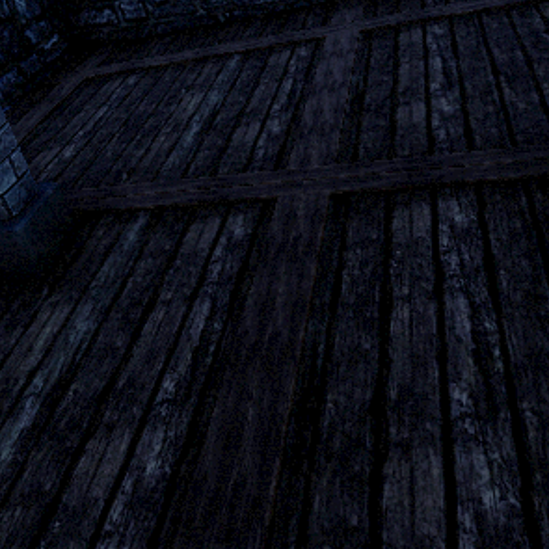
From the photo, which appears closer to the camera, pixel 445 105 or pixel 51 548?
pixel 51 548

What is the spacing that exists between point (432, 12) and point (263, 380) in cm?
472

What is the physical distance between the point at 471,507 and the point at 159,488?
107 cm

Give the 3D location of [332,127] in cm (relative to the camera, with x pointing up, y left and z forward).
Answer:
(103, -37, 433)

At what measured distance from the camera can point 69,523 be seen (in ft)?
6.87

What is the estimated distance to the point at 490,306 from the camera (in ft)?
8.86

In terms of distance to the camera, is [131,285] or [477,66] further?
[477,66]

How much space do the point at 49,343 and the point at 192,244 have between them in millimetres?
1009

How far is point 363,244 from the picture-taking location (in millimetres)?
3204

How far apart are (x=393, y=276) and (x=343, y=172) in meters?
1.06

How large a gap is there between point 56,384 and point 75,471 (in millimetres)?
555

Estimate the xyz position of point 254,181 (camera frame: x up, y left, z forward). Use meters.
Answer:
(0.60, 0.16, 3.90)

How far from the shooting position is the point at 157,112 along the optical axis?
17.5 ft

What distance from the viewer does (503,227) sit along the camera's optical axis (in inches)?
123

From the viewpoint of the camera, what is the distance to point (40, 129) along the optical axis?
5612 mm

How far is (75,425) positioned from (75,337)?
607mm

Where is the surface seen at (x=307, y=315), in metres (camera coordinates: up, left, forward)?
(-0.19, -0.13, 2.79)

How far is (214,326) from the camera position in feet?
9.39

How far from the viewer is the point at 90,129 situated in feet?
17.5

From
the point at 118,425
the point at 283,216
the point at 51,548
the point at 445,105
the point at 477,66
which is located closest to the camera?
the point at 51,548

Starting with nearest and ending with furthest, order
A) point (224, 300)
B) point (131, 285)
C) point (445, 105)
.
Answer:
1. point (224, 300)
2. point (131, 285)
3. point (445, 105)

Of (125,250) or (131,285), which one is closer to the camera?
(131,285)

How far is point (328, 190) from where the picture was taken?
3.64 m
